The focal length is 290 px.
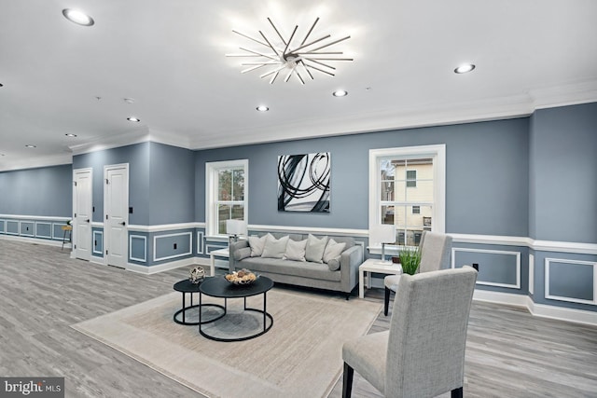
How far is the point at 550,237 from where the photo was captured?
3.30 metres

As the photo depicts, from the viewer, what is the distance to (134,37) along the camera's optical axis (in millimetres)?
2301

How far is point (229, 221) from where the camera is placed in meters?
5.19

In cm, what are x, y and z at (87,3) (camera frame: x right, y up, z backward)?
(-140, 130, -190)

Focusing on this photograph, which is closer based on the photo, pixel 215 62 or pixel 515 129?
pixel 215 62

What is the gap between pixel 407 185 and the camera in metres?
4.38

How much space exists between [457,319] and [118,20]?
9.61 feet

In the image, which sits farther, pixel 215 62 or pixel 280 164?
pixel 280 164

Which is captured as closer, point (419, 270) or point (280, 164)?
point (419, 270)

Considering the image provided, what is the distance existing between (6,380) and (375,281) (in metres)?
4.02

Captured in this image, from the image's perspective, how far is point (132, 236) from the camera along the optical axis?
552 centimetres

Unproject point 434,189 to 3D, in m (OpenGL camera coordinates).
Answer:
(1.98, 0.14, -4.18)

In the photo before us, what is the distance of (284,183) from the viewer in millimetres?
5113

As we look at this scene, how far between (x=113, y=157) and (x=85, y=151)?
3.59 feet

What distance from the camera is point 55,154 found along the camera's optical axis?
8.00 meters

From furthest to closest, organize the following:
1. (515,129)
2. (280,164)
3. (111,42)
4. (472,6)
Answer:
(280,164) > (515,129) > (111,42) > (472,6)

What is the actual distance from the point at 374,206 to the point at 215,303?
268 cm

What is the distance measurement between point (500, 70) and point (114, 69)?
3859 mm

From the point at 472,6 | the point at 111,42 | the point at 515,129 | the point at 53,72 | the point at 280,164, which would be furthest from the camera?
the point at 280,164

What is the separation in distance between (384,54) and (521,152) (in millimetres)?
2468

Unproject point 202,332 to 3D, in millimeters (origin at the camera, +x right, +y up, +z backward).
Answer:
(-955, -1333, -2863)

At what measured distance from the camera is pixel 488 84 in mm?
3207

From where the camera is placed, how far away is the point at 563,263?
3250 millimetres
